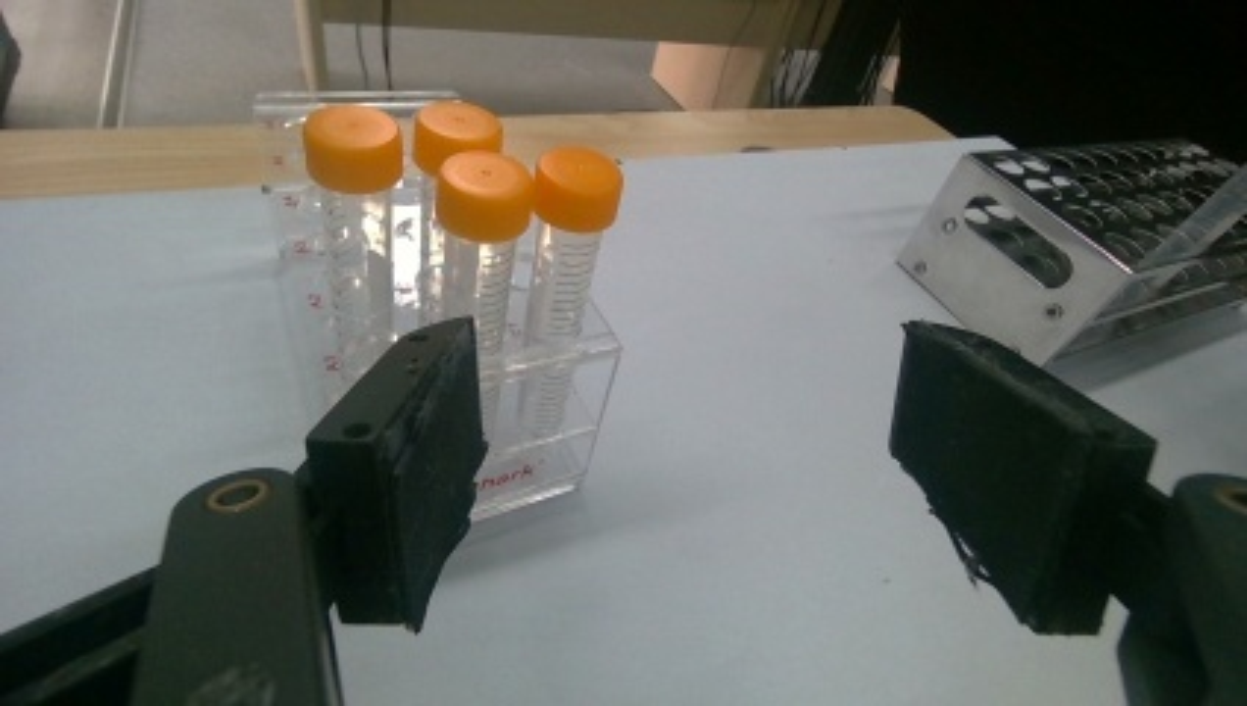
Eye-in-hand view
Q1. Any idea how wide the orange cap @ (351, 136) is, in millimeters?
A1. 20 millimeters.

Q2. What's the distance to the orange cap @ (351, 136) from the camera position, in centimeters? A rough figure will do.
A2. 14 centimeters.

